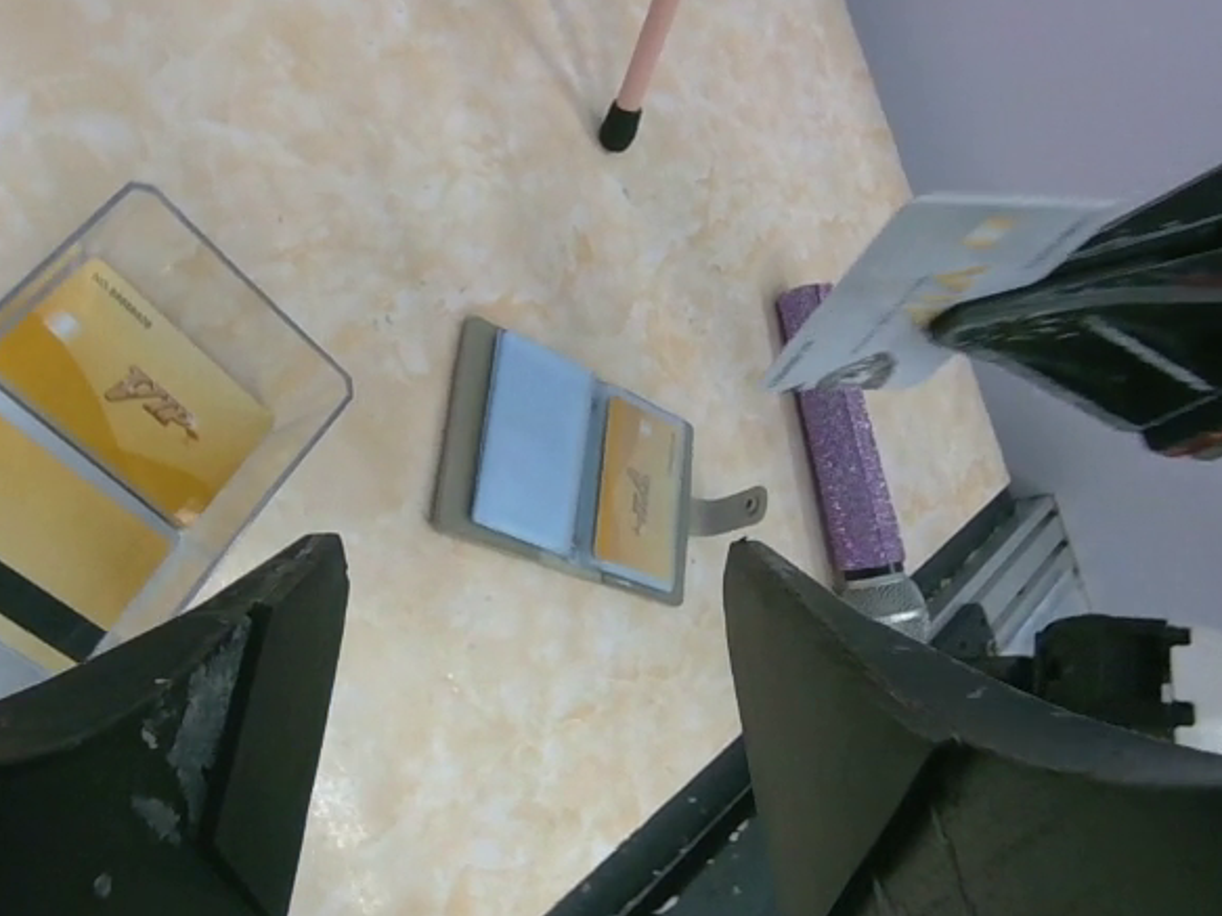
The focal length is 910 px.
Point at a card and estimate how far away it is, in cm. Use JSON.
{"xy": [97, 363], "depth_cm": 30.7}
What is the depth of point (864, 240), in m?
0.70
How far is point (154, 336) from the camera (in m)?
0.32
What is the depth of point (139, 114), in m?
0.34
